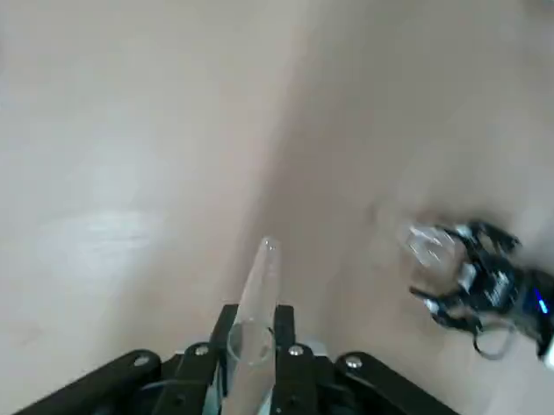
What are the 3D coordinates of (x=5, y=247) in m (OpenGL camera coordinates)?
(-0.361, -0.054, -0.448)

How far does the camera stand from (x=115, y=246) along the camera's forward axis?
0.460m

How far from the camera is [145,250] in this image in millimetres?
465

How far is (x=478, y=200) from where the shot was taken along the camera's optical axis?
0.489 meters

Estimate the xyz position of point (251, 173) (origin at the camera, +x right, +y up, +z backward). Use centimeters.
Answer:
(-3.4, 4.6, -45.6)

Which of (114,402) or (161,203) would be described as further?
(161,203)

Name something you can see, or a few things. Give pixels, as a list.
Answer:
- clear test tube [262,282]

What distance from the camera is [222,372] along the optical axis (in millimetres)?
118

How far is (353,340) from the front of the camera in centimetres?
51.8

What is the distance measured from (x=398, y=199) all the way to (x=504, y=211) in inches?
6.48

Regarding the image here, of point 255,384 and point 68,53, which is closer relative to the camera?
point 68,53

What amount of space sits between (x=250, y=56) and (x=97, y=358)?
0.473 meters

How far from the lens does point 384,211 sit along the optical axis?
48.2cm

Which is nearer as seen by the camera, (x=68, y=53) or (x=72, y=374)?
(x=68, y=53)

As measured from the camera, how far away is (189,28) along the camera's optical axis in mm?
416

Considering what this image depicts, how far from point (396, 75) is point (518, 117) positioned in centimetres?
18.6

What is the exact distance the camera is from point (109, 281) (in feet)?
1.538

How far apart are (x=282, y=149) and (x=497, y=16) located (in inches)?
12.88
